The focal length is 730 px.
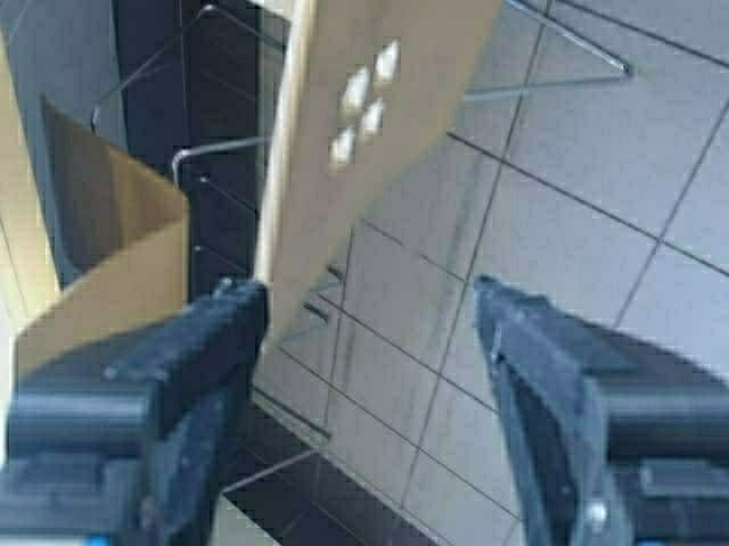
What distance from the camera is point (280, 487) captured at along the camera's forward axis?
2.330 m

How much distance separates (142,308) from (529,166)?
0.674 meters

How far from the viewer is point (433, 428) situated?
177.0 centimetres

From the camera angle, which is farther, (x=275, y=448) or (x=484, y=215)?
(x=275, y=448)

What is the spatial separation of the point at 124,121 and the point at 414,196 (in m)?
0.696

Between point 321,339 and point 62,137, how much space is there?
0.835 metres

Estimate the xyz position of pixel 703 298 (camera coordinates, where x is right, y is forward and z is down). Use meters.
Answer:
(0.502, 1.194, 0.073)

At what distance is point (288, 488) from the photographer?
2331 millimetres

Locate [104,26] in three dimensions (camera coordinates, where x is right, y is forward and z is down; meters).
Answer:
(-0.578, 1.442, -0.452)

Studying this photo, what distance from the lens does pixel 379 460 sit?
195.8cm

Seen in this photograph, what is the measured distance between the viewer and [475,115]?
50.23 inches

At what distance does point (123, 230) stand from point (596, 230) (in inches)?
32.01

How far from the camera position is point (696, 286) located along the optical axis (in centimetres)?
119.1

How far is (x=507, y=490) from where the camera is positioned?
1.696m

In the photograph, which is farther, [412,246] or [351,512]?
[351,512]

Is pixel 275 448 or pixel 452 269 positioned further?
pixel 275 448

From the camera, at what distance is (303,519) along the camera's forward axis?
2293 millimetres
